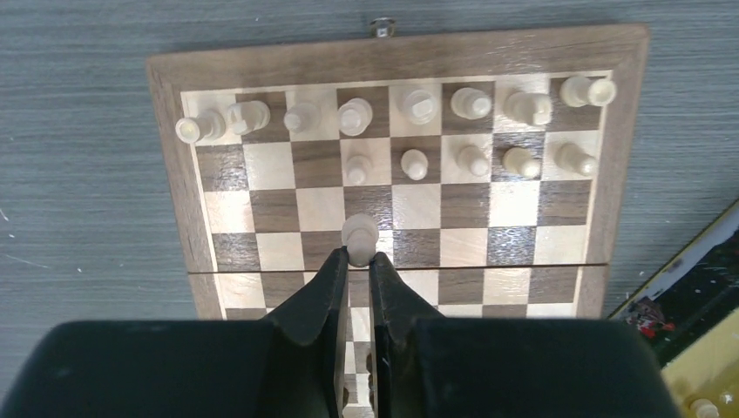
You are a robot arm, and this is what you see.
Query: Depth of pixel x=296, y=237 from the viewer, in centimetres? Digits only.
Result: 25.3
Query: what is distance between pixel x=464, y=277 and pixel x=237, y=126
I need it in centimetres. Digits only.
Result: 17.1
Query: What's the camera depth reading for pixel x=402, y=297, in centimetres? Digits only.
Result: 9.3
